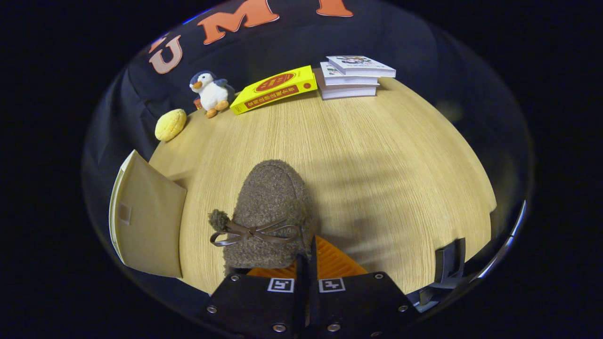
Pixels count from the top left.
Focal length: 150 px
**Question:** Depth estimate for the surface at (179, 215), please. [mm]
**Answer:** 246 mm.

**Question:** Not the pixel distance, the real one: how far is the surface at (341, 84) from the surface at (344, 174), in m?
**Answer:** 0.282 m.

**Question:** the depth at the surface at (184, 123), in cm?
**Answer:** 51.3 cm.

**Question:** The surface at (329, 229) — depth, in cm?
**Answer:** 19.2 cm.

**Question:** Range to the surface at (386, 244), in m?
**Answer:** 0.162 m.

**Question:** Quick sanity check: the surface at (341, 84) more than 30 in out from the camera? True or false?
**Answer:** False.

